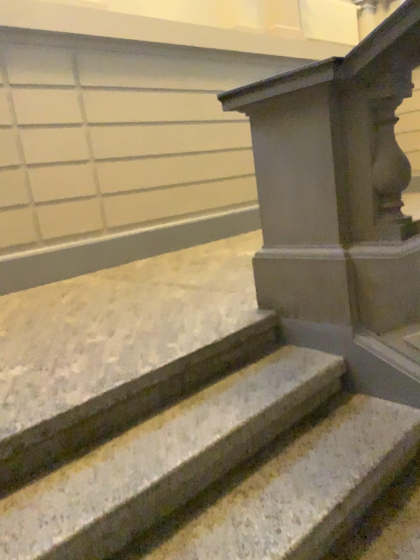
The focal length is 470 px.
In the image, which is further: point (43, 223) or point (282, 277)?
point (43, 223)

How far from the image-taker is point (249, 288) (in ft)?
8.75

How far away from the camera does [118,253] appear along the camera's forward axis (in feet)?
13.8

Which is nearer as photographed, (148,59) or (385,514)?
(385,514)

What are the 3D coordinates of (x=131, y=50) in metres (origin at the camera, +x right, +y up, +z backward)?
(-0.71, 2.04, -4.29)

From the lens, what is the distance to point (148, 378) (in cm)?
168

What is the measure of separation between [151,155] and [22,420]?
3.50m

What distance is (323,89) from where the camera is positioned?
175 centimetres

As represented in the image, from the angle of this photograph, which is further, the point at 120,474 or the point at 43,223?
the point at 43,223

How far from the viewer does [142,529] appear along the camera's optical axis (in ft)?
4.25

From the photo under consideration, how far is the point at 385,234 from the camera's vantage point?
181 centimetres

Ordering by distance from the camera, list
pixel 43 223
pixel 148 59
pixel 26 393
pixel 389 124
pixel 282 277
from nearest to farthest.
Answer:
pixel 26 393, pixel 389 124, pixel 282 277, pixel 43 223, pixel 148 59

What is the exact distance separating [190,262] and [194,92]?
2.13 metres

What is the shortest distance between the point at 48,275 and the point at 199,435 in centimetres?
269

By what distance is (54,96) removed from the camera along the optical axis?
3830 mm

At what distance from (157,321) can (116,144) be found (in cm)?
250

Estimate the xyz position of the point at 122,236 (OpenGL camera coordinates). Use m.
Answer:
(-0.79, 0.34, -4.28)

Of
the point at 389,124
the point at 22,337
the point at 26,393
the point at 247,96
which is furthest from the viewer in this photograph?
the point at 22,337

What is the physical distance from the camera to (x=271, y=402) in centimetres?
164

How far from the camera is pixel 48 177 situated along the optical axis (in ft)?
12.6

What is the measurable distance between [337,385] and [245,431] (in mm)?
539

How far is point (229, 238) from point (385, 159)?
10.3 ft

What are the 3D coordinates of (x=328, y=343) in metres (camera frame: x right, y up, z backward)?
(0.50, -0.29, -1.97)
